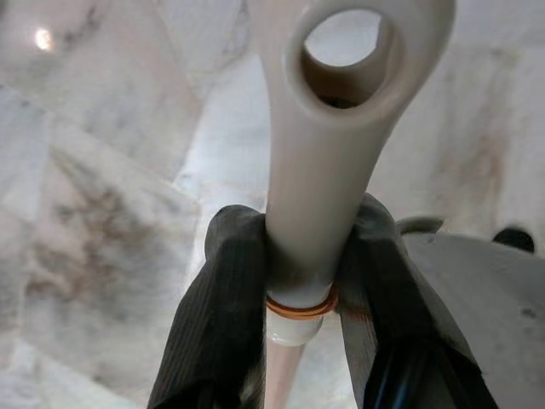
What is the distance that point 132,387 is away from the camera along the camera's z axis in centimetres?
70.7

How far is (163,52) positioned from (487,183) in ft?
2.12

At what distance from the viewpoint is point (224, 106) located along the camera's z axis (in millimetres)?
655

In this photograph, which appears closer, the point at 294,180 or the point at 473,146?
the point at 294,180

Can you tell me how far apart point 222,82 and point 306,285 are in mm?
626

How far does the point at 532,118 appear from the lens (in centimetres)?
59.5

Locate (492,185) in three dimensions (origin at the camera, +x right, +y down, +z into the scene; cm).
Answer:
(38.7, -3.4, 60.8)

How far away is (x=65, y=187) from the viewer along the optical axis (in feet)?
2.22

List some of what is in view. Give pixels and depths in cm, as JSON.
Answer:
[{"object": "cream handle", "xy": [332, 153], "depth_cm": 6.1}]

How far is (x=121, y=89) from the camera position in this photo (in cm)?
67.9

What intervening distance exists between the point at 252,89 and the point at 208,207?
236 mm

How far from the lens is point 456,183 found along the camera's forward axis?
0.61 m

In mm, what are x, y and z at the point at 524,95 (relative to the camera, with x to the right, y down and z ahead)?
(432, -190, 593)

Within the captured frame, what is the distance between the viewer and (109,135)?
25.85 inches

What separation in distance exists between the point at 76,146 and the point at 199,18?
13.45 inches

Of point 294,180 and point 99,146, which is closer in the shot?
point 294,180

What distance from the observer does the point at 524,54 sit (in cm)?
58.8

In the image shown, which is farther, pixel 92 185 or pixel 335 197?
pixel 92 185
